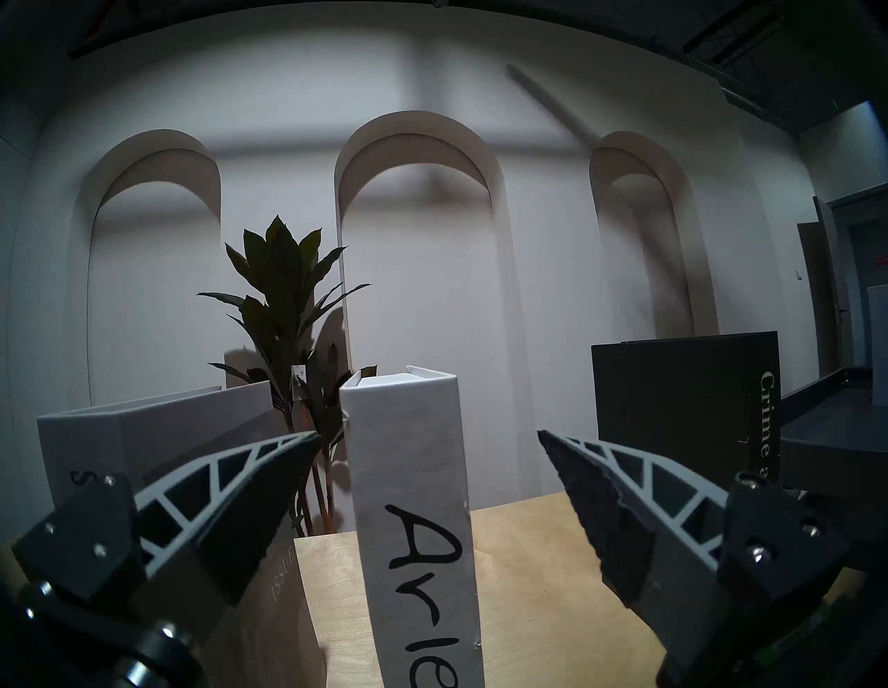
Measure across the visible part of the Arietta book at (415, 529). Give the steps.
Actual size ≈ 3.9 cm
Endpoints: (357, 535), (471, 524)
Size in pixels = sqrt((471 - 357)^2 + (535 - 524)^2) = 115 px
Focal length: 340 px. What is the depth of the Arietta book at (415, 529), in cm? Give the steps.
Distance = focal length * actual size / size in pixels = 340 * 3.9 / 115 = 11.5 cm
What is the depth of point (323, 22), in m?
1.462
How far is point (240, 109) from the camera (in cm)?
136.0
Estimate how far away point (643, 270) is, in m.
1.925
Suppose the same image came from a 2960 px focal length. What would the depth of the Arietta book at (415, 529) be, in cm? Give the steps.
Distance = focal length * actual size / size in pixels = 2960 * 3.9 / 115 = 100.4 cm
